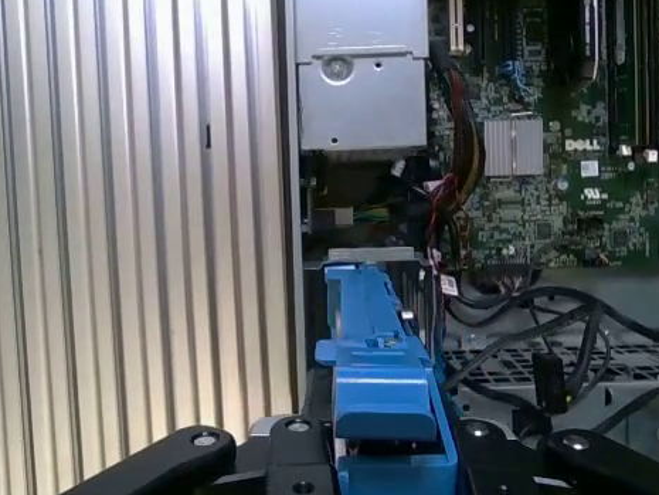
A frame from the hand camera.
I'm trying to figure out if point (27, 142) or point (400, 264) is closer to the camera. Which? point (400, 264)
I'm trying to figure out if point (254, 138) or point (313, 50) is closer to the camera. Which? point (313, 50)
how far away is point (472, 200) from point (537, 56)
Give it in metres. roughly 0.119 meters
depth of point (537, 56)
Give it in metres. roughly 0.409 meters
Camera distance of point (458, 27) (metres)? roughly 0.395 meters
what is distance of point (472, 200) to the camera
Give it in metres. roughly 0.420 meters
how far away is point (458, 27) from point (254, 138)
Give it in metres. roughly 0.177 meters
